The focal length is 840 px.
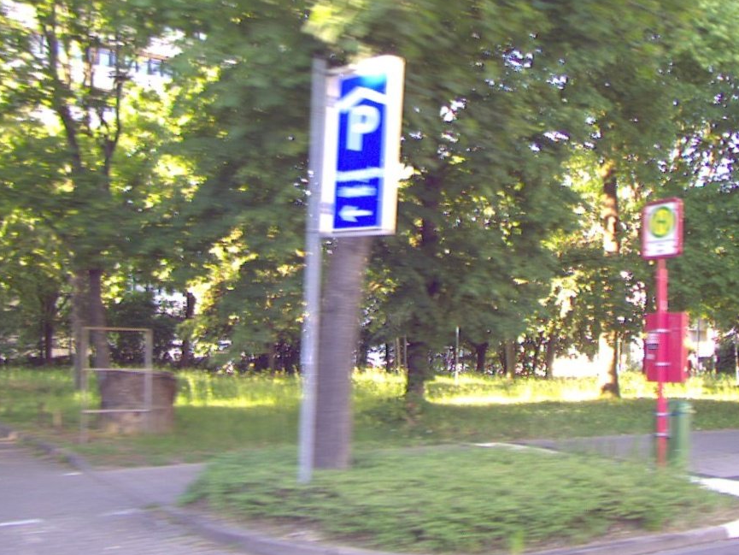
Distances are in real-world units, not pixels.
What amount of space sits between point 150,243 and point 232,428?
3089 millimetres

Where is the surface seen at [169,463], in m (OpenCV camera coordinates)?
(-2.36, 2.10, 9.66)

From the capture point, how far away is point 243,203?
36.8ft

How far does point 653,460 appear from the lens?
843cm

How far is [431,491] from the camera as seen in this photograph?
6529 mm

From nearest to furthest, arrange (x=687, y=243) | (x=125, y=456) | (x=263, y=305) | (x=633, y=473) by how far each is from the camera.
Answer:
(x=633, y=473)
(x=125, y=456)
(x=263, y=305)
(x=687, y=243)

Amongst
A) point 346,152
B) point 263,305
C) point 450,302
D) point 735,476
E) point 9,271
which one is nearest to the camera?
point 346,152

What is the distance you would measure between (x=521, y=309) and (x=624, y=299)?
3277 millimetres

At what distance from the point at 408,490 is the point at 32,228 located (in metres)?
21.2

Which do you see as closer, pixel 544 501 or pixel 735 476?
pixel 544 501

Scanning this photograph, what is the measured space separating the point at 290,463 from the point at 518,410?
11955 millimetres

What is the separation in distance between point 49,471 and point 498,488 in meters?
5.26

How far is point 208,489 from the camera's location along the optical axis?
7.11 meters

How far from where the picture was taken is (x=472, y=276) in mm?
13359

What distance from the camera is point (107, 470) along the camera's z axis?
923 centimetres

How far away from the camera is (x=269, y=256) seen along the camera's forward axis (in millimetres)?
13280

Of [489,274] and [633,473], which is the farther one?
[489,274]

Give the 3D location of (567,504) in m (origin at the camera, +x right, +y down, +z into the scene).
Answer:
(1.65, 1.82, 7.03)

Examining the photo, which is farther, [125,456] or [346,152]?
[125,456]

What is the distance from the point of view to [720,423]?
15.9 m

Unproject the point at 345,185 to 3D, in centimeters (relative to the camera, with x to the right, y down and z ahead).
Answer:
(-20, -69, 674)

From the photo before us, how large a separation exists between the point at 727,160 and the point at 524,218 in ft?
30.3

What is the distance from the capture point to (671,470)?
841 centimetres
